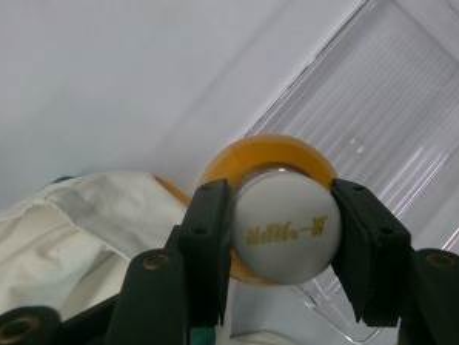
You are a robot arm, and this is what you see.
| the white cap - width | 2.8 centimetres. |
